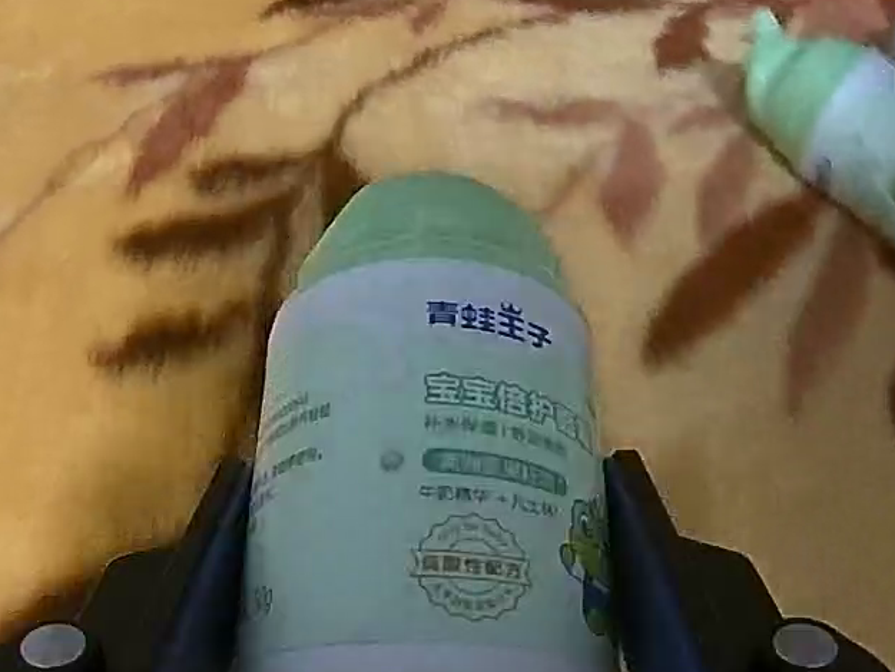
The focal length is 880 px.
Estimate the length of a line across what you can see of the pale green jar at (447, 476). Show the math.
Actual size ~ 4.3 cm
Edge pixels: (257, 447), (604, 500)
Size in the image = sqrt((604 - 257)**2 + (500 - 447)**2) = 351 px
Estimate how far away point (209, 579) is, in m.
0.090
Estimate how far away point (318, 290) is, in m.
0.116
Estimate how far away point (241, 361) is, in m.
0.205
